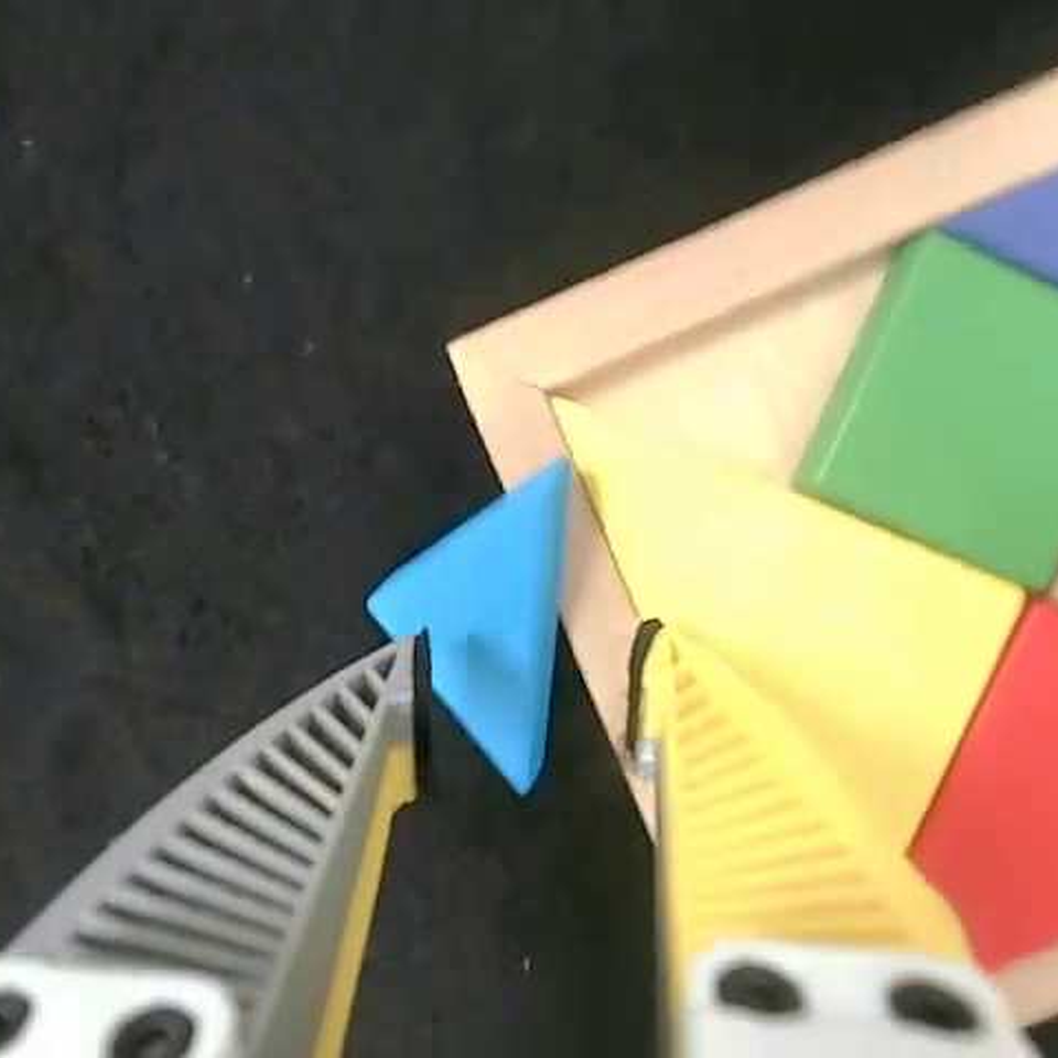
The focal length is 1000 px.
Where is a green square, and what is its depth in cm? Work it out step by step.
Location: (990, 391)
Edge pixels: (919, 540), (1040, 283)
Apparent span = sqrt((1040 - 919)**2 + (540 - 283)**2) = 284 px
True span ~ 3.6 cm
Depth = focal length * true span / apparent span = 1000 * 3.6 / 284 = 12.7 cm
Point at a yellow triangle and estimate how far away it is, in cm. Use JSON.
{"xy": [878, 638], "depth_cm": 13.9}
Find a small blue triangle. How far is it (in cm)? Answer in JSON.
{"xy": [486, 589], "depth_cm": 13.1}
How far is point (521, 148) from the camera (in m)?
0.130
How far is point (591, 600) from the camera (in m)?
0.138
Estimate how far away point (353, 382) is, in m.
0.134
